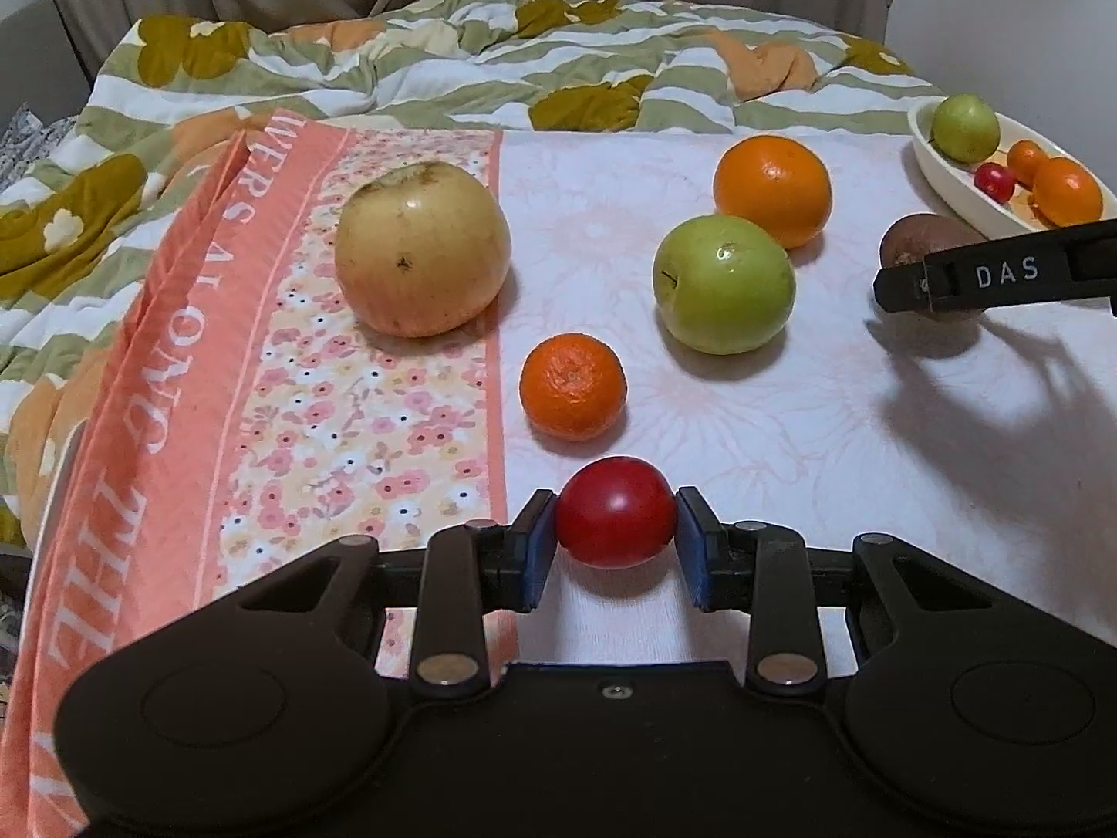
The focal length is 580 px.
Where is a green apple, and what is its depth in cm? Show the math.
Location: (722, 278)
Edge pixels: (652, 284), (794, 284)
Span in pixels = 794 − 652 = 142 px
True span ≈ 5.3 cm
Distance from the camera = focal length × true span ÷ span in pixels = 580 × 5.3 ÷ 142 = 21.6 cm
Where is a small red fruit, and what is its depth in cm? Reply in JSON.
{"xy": [992, 177], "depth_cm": 30.2}
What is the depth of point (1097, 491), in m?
0.189
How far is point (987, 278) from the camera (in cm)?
14.2
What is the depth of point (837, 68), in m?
0.909
